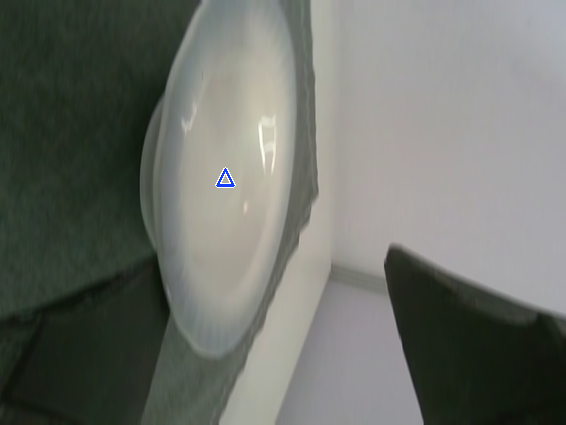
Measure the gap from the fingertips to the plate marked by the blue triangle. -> 0.097m.
